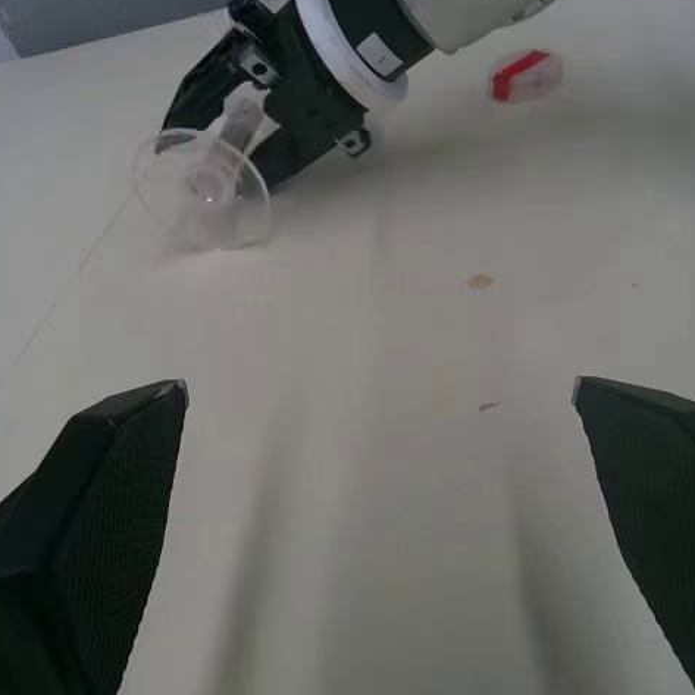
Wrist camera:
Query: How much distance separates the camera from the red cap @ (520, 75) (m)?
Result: 0.317
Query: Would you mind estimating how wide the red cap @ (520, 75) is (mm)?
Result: 41
